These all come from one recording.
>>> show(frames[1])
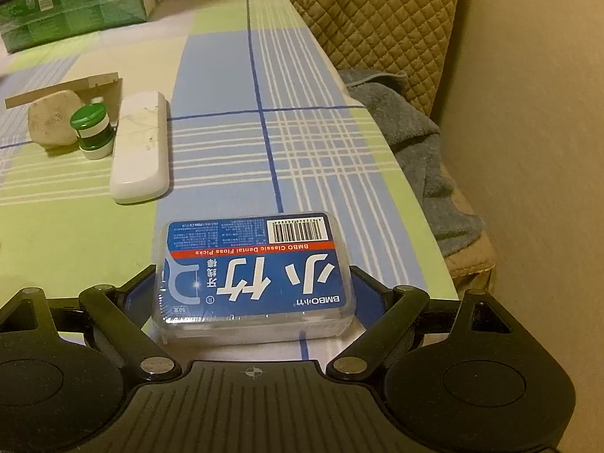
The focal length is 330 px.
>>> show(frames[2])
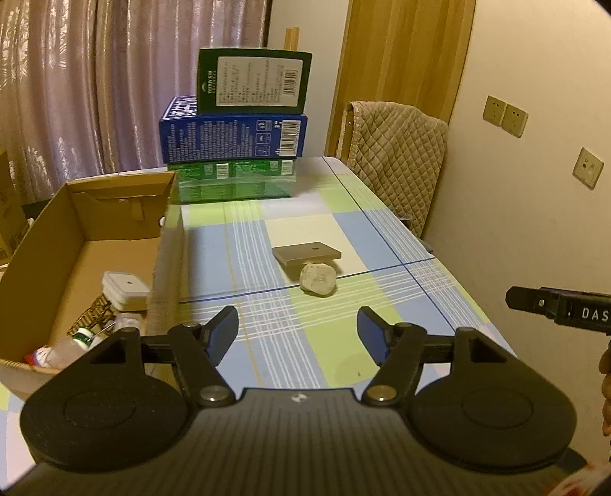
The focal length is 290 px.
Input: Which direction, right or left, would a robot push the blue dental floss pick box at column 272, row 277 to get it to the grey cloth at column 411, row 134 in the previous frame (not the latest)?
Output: Right.
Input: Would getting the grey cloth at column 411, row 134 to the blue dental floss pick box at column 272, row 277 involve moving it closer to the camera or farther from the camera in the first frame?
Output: Closer.
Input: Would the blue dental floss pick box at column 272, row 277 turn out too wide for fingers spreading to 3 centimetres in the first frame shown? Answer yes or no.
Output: Yes.
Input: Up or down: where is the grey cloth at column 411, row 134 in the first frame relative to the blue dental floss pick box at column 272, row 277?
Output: Up.
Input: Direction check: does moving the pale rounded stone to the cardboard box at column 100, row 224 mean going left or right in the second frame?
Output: Left.
